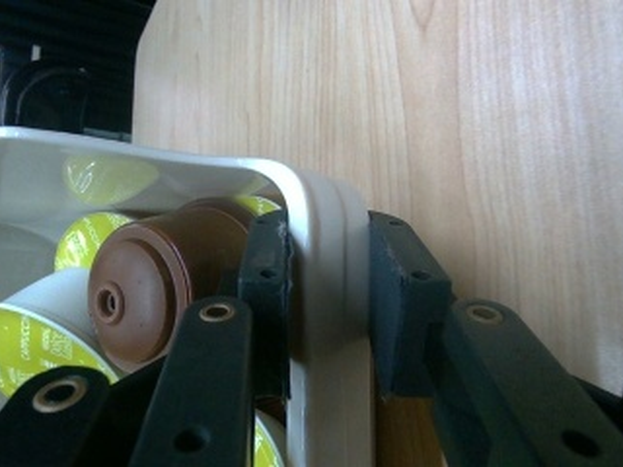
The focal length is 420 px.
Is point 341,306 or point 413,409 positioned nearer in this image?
point 341,306

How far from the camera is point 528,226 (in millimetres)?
108

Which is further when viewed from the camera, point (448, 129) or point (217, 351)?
point (448, 129)

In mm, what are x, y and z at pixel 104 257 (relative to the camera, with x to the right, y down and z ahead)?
(-42, 5, 83)

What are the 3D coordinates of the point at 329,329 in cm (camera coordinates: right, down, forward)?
(0.4, 2.0, 8.7)

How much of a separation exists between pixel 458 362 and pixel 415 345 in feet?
0.036

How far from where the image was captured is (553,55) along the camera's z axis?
105 mm

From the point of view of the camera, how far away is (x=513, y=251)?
111 mm

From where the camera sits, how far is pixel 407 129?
0.142 meters

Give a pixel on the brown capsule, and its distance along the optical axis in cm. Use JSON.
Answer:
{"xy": [145, 292], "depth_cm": 7.9}

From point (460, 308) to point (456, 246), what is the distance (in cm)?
5.6

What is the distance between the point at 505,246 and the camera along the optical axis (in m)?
0.113

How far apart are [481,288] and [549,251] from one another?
0.81 inches

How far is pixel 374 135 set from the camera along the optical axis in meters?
0.156

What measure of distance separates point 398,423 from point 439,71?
0.370 feet

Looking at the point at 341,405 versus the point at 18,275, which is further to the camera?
the point at 18,275

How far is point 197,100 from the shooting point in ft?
1.072

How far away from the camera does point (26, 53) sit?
5.527 ft
